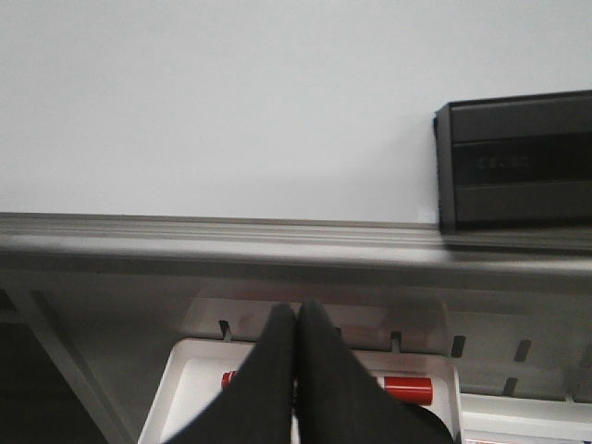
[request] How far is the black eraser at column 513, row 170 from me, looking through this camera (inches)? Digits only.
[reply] 6.6
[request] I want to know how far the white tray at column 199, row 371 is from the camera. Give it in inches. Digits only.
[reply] 13.0
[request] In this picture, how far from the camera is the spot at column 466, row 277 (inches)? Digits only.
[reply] 7.7
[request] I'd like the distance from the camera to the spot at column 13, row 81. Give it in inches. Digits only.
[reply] 9.3
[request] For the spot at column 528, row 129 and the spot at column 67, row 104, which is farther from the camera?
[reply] spot at column 67, row 104
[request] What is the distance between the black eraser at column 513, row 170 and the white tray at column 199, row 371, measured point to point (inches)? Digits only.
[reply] 10.1
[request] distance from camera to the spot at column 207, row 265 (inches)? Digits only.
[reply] 8.6
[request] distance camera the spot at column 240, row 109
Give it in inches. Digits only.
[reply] 8.7
